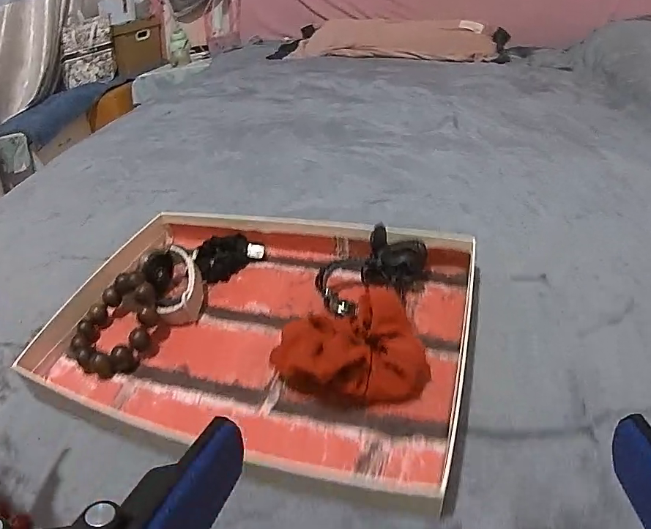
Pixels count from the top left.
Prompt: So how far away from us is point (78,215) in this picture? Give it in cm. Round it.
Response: about 58 cm

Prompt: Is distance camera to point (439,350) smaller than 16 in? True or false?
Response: true

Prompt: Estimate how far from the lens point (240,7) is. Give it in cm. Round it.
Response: about 174 cm

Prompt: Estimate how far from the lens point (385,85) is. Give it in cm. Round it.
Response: about 97 cm

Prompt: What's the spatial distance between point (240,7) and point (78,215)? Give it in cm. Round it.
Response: about 155 cm

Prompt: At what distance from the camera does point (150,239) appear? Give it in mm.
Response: about 463 mm

